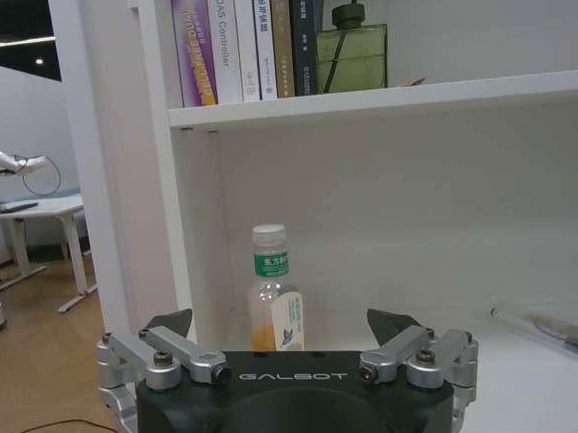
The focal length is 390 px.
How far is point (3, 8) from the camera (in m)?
5.68
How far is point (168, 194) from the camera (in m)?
0.43
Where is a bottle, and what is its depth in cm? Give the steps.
Pixel: (275, 304)
Edges: (249, 288), (295, 286)
Apparent size = √((295 − 249)² + (288 − 286)²) = 46 px
True size ≈ 5.5 cm
Depth = focal length × true size / apparent size = 390 × 5.5 / 46 = 46.6 cm
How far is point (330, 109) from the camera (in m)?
0.40
